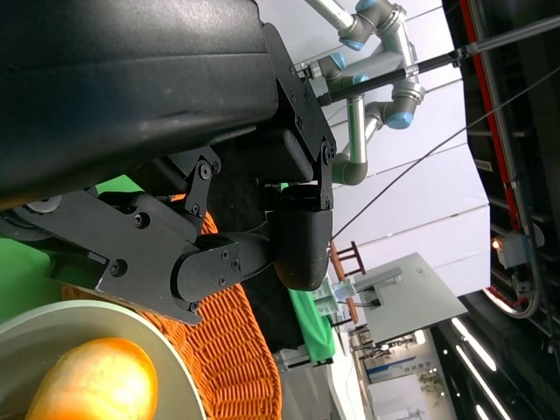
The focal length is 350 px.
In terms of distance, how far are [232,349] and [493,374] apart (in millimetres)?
5734

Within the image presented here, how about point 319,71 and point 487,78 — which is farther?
point 487,78

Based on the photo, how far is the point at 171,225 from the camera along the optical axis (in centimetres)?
11.9

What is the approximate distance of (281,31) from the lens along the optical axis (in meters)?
1.793

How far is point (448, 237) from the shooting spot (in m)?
2.137

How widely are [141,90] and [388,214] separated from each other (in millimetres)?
2156

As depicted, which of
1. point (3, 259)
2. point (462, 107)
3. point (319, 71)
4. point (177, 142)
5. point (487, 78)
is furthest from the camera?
point (487, 78)

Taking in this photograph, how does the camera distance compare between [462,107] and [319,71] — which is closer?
[319,71]

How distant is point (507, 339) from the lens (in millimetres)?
4430

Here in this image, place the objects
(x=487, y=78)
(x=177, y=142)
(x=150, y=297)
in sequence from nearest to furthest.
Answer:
(x=177, y=142) < (x=150, y=297) < (x=487, y=78)

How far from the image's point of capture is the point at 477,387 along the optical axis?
16.382ft

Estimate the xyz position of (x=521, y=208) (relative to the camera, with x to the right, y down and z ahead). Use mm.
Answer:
(2692, -27, 3877)

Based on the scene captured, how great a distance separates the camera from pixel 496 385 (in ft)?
15.772

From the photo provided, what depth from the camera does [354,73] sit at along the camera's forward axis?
1439mm

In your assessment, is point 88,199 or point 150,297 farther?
point 150,297

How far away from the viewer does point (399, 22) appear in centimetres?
154.6

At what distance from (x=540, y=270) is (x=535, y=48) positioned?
2356 millimetres

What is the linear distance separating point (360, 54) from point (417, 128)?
1.889 feet

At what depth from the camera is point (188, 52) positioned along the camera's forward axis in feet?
0.259

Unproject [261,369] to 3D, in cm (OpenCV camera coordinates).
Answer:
(-3.2, 21.1, 45.3)

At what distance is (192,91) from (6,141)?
0.124 ft

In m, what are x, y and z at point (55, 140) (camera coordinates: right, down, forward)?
(-0.042, -0.013, 0.062)

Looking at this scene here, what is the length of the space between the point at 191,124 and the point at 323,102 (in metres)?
0.796
